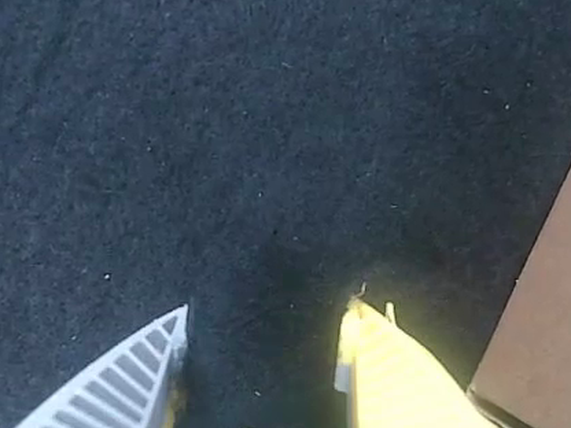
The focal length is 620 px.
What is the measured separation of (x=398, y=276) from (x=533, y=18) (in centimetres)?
7.5

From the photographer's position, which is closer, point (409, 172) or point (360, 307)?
point (360, 307)

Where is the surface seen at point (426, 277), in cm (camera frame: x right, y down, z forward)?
(3.7, 1.7, 16.3)

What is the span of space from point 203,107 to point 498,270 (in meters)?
0.088

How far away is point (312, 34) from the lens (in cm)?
15.5

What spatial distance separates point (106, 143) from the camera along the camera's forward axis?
146 millimetres

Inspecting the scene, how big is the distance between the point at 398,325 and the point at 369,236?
2.5cm

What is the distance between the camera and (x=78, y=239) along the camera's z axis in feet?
0.478

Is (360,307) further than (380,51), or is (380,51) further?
(380,51)

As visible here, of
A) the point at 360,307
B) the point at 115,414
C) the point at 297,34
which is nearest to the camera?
the point at 115,414

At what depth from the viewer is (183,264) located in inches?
5.93

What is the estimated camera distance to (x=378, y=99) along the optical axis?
15.9 cm

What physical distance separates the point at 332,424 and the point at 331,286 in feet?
0.118

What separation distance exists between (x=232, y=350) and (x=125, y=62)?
2.90 inches

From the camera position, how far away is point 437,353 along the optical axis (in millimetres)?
165

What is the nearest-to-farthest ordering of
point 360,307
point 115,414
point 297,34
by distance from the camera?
1. point 115,414
2. point 360,307
3. point 297,34

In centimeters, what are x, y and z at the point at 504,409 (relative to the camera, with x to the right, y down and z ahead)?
(5.1, 4.6, 14.7)

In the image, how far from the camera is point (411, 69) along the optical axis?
0.525 ft

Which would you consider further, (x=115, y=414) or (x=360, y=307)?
(x=360, y=307)

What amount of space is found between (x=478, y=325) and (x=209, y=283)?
0.237 ft

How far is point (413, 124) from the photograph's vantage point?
16.1 cm

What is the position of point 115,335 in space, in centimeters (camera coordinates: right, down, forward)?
(-4.1, 2.9, 14.8)

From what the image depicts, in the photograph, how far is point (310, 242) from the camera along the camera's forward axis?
15.7 cm
